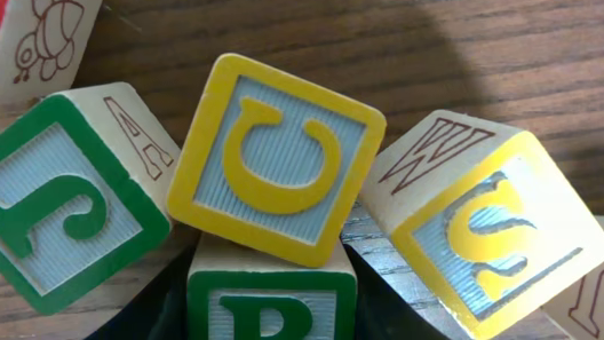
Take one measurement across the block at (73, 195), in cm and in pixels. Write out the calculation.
Real span ≈ 2.9 cm
Edges: (16, 122), (126, 264)
Span in pixels = √((126 − 16)² + (264 − 122)²) = 180 px
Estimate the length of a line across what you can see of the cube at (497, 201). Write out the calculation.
Real span ≈ 2.9 cm
Edges: (412, 266), (551, 161)
Span in pixels = √((551 − 412)² + (266 − 161)²) = 174 px
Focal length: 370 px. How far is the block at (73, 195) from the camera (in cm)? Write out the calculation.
Depth = focal length × real span ÷ span in pixels = 370 × 2.9 ÷ 180 = 6.0 cm
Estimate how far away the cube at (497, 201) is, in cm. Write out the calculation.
Depth = focal length × real span ÷ span in pixels = 370 × 2.9 ÷ 174 = 6.2 cm
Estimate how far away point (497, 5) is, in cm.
8.6
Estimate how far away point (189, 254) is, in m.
0.085
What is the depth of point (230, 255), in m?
0.070
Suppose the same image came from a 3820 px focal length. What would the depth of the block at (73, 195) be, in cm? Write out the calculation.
Depth = focal length × real span ÷ span in pixels = 3820 × 2.9 ÷ 180 = 61.5 cm
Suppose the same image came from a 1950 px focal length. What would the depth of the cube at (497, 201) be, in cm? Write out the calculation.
Depth = focal length × real span ÷ span in pixels = 1950 × 2.9 ÷ 174 = 32.5 cm
